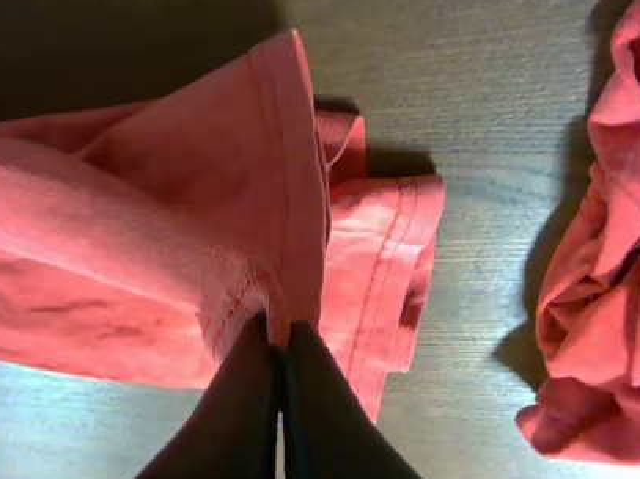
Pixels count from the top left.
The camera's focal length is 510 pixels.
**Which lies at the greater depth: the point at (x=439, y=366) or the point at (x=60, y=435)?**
point at (x=60, y=435)

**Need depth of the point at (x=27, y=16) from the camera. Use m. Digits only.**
0.229

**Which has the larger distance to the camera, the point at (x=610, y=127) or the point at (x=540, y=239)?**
point at (x=540, y=239)

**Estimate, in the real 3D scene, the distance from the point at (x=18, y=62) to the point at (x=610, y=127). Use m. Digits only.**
0.271

